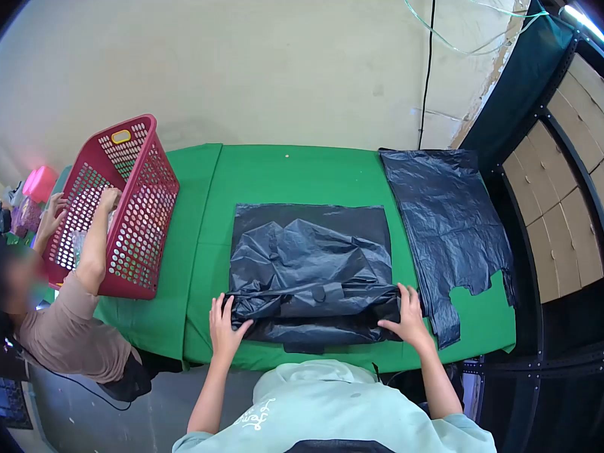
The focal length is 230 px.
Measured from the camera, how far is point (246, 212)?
734mm

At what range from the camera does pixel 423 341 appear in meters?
0.37

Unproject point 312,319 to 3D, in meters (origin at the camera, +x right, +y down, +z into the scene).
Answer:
(0.025, 0.233, 0.548)

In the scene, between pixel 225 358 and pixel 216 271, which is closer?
pixel 225 358

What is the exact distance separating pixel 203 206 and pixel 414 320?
28.80 inches

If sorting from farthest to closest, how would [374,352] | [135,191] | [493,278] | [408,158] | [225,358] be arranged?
1. [408,158]
2. [493,278]
3. [374,352]
4. [135,191]
5. [225,358]

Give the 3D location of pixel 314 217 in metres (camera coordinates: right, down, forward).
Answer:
(0.036, -0.027, 0.678)

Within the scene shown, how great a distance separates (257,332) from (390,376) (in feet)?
2.59

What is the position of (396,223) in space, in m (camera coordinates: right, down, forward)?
(0.321, -0.012, 0.742)

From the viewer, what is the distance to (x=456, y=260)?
67.9 cm

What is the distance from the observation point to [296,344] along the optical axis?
1.817ft

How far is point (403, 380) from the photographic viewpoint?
1.04m

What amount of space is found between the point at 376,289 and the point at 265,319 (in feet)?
0.95

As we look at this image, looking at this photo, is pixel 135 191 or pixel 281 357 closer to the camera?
pixel 135 191

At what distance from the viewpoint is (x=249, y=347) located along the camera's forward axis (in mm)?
555

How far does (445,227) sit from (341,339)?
21.78 inches

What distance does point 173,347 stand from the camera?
527mm

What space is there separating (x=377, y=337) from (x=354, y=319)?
80 millimetres

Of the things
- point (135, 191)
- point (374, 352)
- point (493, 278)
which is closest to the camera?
point (135, 191)

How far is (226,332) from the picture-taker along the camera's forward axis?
0.46 metres

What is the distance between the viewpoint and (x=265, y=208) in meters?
0.73

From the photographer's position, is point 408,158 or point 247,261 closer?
point 247,261

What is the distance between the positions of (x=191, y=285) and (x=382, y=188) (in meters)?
0.72
